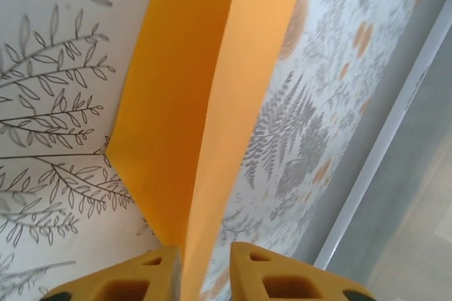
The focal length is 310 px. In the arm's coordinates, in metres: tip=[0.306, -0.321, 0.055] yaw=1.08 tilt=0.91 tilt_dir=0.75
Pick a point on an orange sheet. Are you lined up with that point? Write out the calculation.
Orange sheet: pixel (185, 87)
Going straight down, the gripper lands at: (106, 186)
Error right in the picture ≈ 0.027 m
Error up in the picture ≈ 0.037 m
Picture right, in the arm's axes = (cos(yaw), sin(yaw)) = (cos(1.08), sin(1.08)) = (0.471, 0.882)
Picture up, in the arm's axes = (-sin(yaw), cos(yaw)) = (-0.882, 0.471)
Move = error right * picture right + error up * picture up = 0.027 * (0.471, 0.882) + 0.037 * (-0.882, 0.471) = (-0.020, 0.041) m
New position = tip + move = (0.306, -0.321) + (-0.020, 0.041) = (0.286, -0.280) m
Distance to move = sqrt((-0.020)^2 + 0.041^2) = 0.046 m
Lined up (within 0.02 m)? 0.046 >= 0.02, so no
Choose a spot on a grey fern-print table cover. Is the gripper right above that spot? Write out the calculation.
Grey fern-print table cover: pixel (45, 27)
Going straight down, the gripper lands at: (106, 186)
Error right in the picture ≈ -0.003 m
Error up in the picture ≈ 0.061 m
Picture right, in the arm's axes = (cos(yaw), sin(yaw)) = (cos(1.08), sin(1.08)) = (0.471, 0.882)
Picture up, in the arm's axes = (-sin(yaw), cos(yaw)) = (-0.882, 0.471)
Move = error right * picture right + error up * picture up = -0.003 * (0.471, 0.882) + 0.061 * (-0.882, 0.471) = (-0.055, 0.026) m
New position = tip + move = (0.306, -0.321) + (-0.055, 0.026) = (0.251, -0.295) m
Distance to move = sqrt((-0.055)^2 + 0.026^2) = 0.061 m
Lined up (within 0.02 m)? 0.061 >= 0.02, so no
